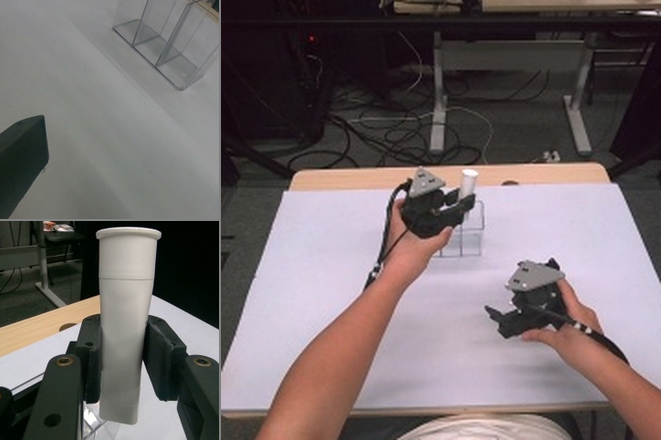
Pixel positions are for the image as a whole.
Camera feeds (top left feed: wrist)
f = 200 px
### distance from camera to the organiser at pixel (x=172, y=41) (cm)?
20.0 cm

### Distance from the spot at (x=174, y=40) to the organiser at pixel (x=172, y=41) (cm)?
0.2 cm

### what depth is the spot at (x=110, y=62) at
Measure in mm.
227 mm

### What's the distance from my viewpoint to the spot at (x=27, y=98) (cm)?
18.0 cm

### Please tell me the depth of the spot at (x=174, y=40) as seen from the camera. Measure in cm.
20.0 cm

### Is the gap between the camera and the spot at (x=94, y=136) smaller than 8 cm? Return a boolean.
false

